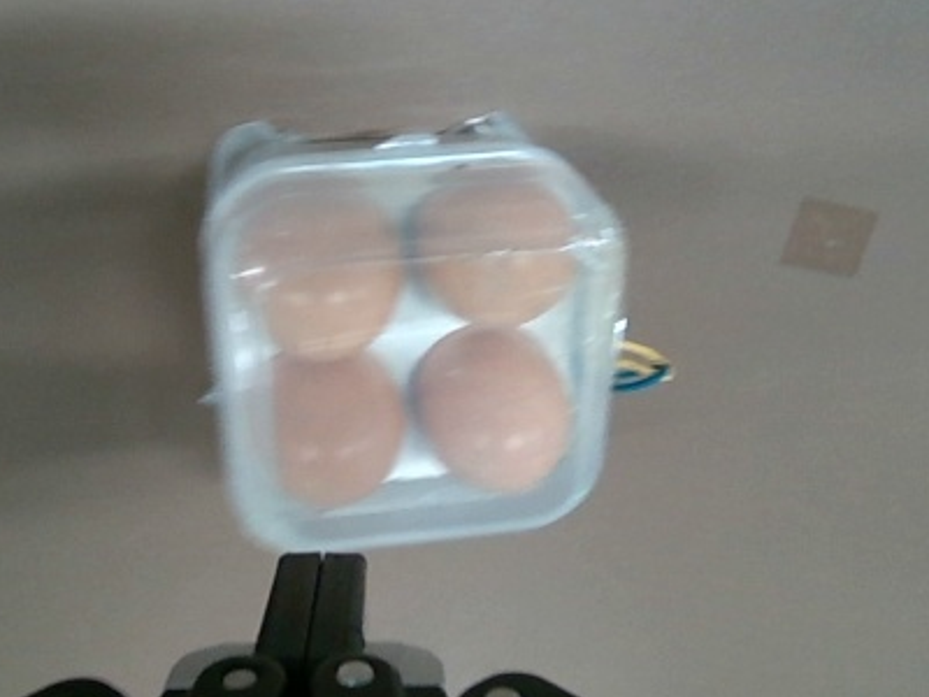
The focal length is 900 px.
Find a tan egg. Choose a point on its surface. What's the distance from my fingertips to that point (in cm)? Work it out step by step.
Where the fingertips would meet: at (322, 606), depth ≈ 16.4 cm
Tan egg: at (493, 231), depth ≈ 21.8 cm
Forward = object depth − fingertip depth = 21.8 − 16.4 = 5.4 cm
Right of the fingertips ≈ 3.8 cm
Down from the fingertips ≈ -7.1 cm
Total distance = √(forward² + right² + down²) = √(5.4² + 3.8² + (-7.1)²) = 9.7 cm
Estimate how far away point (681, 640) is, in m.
0.347
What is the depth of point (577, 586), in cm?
32.9
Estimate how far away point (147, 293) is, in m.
0.265
